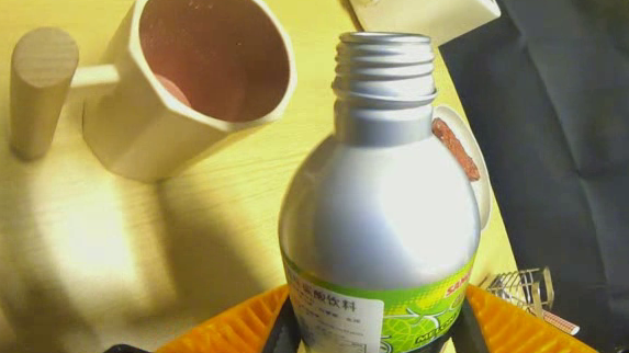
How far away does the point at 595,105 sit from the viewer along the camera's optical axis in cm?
51.3

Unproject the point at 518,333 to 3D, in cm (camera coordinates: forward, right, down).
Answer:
(9.6, 6.5, 6.3)

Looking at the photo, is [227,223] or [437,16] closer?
[227,223]

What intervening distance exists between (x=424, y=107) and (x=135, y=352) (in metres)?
0.119

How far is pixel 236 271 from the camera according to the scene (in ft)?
0.830

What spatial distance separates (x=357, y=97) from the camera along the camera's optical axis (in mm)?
87

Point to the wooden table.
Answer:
(27,253)

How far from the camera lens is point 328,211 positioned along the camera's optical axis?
92mm

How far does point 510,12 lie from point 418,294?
73.4 cm

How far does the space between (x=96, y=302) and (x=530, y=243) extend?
2.459 feet

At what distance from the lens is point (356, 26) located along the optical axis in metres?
0.445

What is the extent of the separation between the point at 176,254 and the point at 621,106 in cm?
73.7

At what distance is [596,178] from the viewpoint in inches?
21.17

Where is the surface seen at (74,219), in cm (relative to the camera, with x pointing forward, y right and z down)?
(19.3, -15.7, 3.5)

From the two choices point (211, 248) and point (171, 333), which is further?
point (211, 248)

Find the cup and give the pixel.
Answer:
(192, 72)

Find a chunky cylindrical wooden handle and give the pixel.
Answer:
(41, 91)

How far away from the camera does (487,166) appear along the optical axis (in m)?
0.672

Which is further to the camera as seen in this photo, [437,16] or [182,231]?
[437,16]

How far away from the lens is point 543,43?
55.0 centimetres

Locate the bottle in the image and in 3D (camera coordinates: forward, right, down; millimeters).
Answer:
[379,220], at (88, 16, 13)
